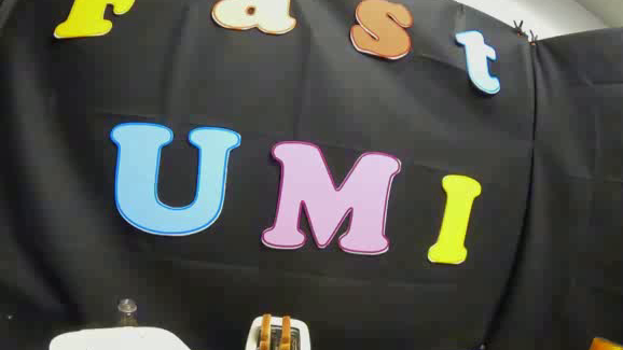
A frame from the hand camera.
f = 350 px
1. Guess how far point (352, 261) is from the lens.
33.4 in
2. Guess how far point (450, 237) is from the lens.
35.2 in
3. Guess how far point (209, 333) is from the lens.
29.8 in
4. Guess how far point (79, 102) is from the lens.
28.2 in
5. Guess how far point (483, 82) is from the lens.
36.6 in
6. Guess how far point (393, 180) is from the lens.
35.0 in
